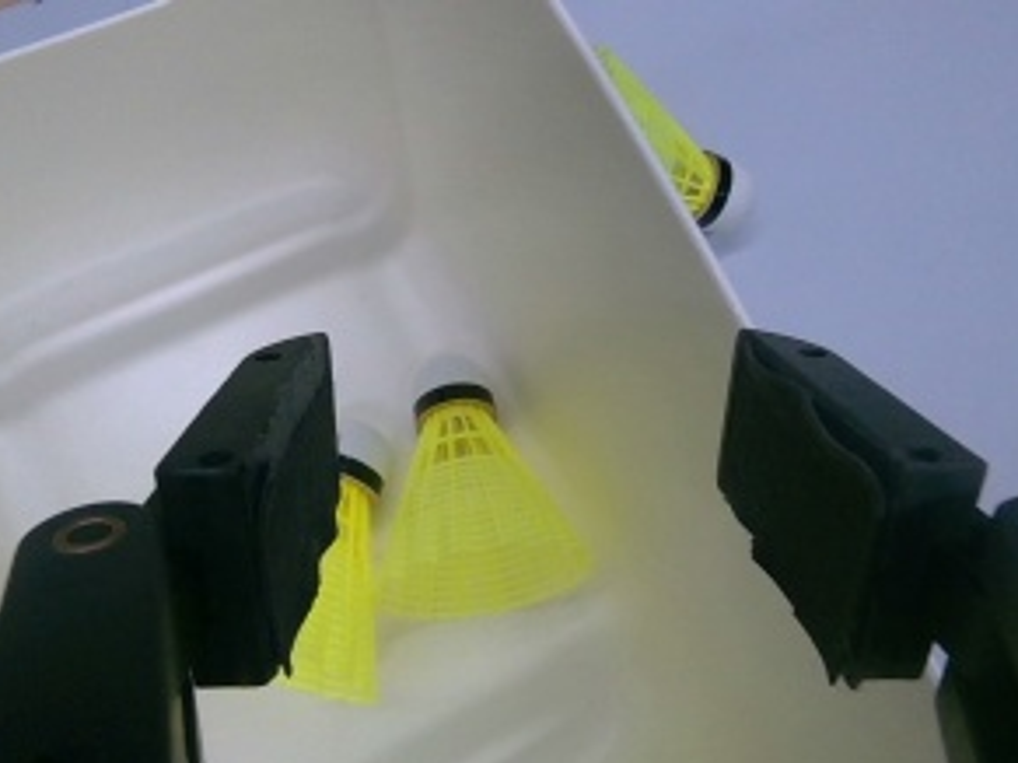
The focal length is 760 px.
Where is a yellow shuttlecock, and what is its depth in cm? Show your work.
Pixel: (488, 554)
Edges: (378, 566), (529, 472)
Size in pixels = sqrt((529 - 378)^2 + (566 - 472)^2) = 178 px
Actual size ≈ 5.6 cm
Depth = focal length * actual size / size in pixels = 760 * 5.6 / 178 = 23.9 cm
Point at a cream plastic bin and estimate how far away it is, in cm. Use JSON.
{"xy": [239, 173], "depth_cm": 26.9}
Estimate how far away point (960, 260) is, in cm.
30.4
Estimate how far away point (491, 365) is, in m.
0.27
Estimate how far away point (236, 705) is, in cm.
23.5
